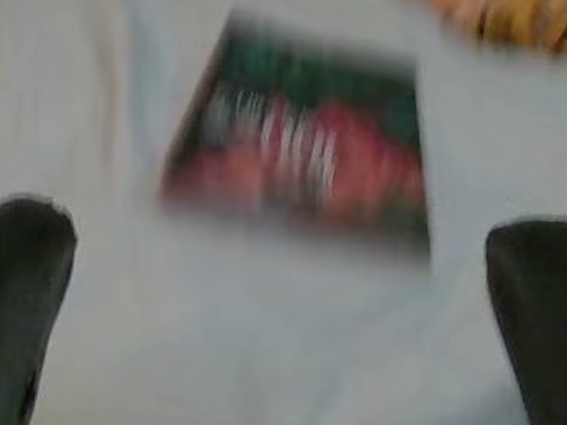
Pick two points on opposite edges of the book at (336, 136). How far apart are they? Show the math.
Actual span ≈ 13.9 cm
Opposite edges: (189, 106), (422, 154)
Span in the image = sqrt((422 - 189)^2 + (154 - 106)^2) = 238 px
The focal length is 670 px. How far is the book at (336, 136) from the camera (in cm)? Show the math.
Distance = focal length * actual span / span in the image = 670 * 13.9 / 238 = 39.1 cm
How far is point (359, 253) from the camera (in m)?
0.327
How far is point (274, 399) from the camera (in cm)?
27.7
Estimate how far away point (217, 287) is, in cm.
30.2
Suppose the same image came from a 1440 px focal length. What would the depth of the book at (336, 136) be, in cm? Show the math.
Distance = focal length * actual span / span in the image = 1440 * 13.9 / 238 = 84.1 cm
